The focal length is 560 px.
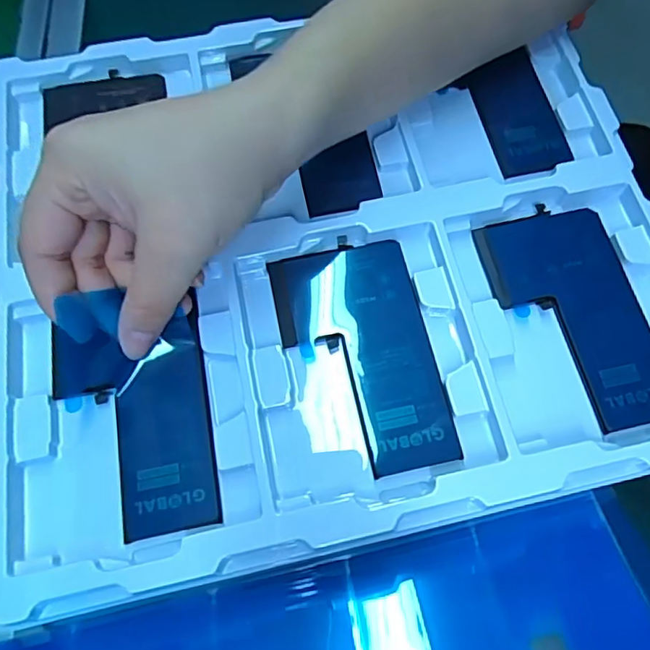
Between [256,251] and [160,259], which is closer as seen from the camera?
[160,259]

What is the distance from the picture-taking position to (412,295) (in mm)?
264

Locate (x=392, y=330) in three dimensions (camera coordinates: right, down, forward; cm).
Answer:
(3.2, 0.3, 25.8)

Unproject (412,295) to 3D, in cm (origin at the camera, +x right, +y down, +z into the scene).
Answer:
(4.2, -1.4, 26.4)

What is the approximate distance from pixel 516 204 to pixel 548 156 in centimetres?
3.6

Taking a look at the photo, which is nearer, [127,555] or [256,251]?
[127,555]

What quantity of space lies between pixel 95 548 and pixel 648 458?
0.749 ft

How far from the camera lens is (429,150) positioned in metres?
0.293

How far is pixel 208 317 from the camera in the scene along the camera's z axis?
26.4 centimetres

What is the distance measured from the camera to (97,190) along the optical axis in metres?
0.213

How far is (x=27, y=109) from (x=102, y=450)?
19.9 centimetres

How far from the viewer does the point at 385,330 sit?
258mm

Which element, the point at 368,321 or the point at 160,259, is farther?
the point at 368,321

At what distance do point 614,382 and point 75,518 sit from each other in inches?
9.37

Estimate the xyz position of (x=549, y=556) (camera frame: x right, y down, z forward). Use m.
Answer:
(0.099, 0.102, 0.242)

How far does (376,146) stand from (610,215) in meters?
0.126

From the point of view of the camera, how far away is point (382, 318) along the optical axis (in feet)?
0.854

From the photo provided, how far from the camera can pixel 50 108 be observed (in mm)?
322

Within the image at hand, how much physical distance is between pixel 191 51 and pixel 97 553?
25.9 cm

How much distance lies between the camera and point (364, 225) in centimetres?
27.1

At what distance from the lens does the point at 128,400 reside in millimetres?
251
